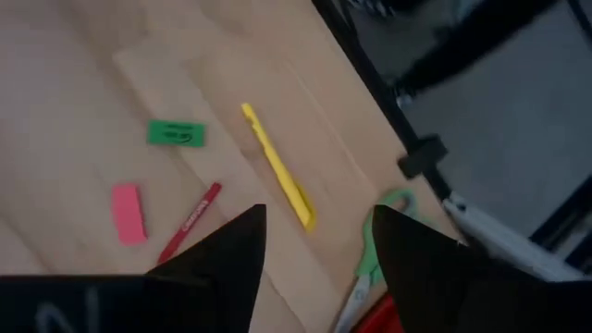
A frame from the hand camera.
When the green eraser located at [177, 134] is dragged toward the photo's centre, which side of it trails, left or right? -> left
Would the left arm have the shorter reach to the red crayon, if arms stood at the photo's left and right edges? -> yes
